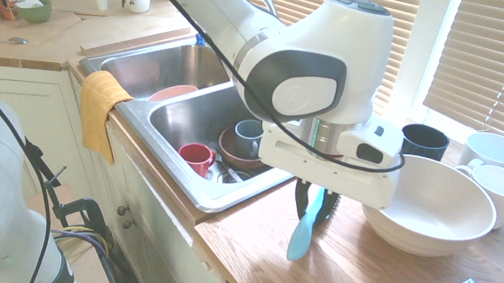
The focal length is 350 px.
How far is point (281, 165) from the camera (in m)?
0.531
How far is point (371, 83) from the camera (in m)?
0.386
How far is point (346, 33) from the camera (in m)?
0.353
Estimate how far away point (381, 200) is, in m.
0.456
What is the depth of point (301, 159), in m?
0.502
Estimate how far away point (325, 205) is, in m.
0.528
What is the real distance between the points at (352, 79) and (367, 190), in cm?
16.4
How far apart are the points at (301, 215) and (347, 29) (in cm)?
31.6
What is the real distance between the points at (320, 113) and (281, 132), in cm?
12.1
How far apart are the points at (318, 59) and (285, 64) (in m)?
0.036
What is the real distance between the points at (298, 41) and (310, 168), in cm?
20.6
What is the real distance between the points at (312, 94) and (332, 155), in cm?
12.8
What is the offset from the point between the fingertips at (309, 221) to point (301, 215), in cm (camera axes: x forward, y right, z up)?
-1.2, -1.6, 1.3
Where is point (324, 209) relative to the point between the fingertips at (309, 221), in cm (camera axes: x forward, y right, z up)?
-4.6, 1.0, 2.7
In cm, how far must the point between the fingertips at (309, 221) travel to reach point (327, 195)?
8.3
